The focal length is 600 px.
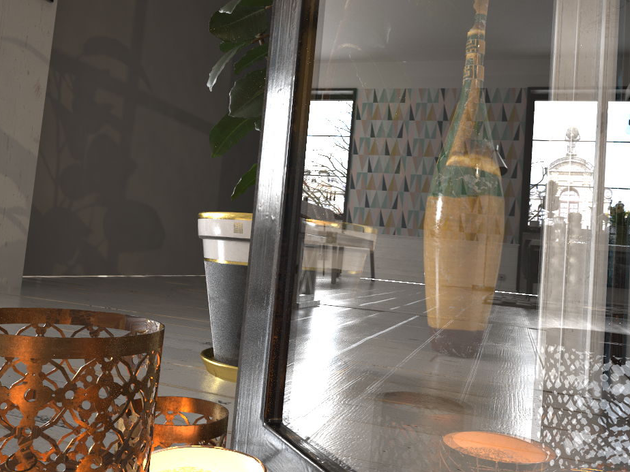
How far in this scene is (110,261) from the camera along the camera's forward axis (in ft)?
11.9

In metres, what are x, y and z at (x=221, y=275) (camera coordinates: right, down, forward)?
(-0.17, 0.07, 1.08)

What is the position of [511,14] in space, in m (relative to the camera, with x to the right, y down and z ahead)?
(0.11, -0.12, 0.33)

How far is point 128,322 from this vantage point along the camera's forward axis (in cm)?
36

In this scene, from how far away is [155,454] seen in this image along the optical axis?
39cm

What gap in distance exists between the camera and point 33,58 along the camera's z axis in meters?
2.38

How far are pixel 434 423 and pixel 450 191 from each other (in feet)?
0.45

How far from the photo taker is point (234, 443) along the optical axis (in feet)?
2.06

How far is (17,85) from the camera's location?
2321 mm

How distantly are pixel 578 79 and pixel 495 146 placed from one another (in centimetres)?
6

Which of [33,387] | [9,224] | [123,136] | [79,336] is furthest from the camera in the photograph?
[123,136]

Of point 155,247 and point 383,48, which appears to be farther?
point 155,247

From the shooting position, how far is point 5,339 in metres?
0.26

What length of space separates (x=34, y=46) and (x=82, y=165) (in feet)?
3.38

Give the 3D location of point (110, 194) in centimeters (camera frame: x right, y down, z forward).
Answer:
(-122, -25, 358)

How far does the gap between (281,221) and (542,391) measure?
0.32 meters

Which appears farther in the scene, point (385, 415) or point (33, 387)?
point (385, 415)

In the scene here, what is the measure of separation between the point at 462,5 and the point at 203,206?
14.2 ft

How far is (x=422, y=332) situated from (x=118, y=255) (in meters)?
3.55

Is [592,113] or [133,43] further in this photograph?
[133,43]

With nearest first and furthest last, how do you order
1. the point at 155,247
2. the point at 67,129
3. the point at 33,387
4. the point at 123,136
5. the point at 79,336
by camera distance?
the point at 33,387 → the point at 79,336 → the point at 67,129 → the point at 123,136 → the point at 155,247

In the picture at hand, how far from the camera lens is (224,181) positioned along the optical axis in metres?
4.89

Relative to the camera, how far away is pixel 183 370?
1.13 metres
